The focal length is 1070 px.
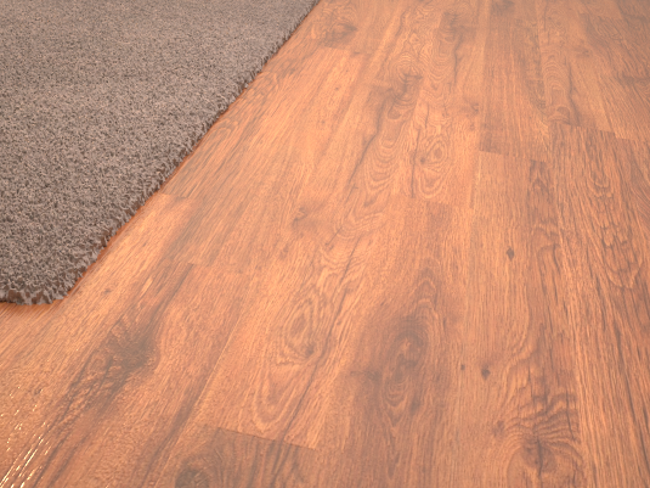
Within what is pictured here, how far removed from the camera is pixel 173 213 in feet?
4.78

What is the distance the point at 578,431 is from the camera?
110cm

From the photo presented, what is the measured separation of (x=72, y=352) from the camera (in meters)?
1.09

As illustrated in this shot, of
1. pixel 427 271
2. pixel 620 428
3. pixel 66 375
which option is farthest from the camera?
pixel 427 271

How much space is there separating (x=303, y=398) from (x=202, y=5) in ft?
5.51

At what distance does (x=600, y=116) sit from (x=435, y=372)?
3.89 ft

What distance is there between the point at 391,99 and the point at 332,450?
47.9 inches

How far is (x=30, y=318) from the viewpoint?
1.14m

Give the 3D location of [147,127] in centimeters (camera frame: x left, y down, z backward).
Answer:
(28, -19, -170)

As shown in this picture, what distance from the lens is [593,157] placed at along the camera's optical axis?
1951mm

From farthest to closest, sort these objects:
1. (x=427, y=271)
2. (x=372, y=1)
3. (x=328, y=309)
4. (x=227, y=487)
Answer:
1. (x=372, y=1)
2. (x=427, y=271)
3. (x=328, y=309)
4. (x=227, y=487)

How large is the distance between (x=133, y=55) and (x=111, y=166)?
614 mm

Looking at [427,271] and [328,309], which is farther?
[427,271]

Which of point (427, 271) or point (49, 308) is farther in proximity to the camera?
point (427, 271)

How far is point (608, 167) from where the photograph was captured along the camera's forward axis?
6.27ft

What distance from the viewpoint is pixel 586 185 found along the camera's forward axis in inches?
71.1

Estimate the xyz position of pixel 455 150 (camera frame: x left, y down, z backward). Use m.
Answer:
(-0.22, -0.16, -1.88)

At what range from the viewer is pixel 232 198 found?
1.54 metres

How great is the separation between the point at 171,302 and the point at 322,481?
1.15 feet

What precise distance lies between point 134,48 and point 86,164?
2.18ft

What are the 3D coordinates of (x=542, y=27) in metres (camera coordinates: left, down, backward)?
(-0.57, -0.57, -2.93)

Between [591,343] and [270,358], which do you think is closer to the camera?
[270,358]

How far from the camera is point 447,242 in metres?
1.50
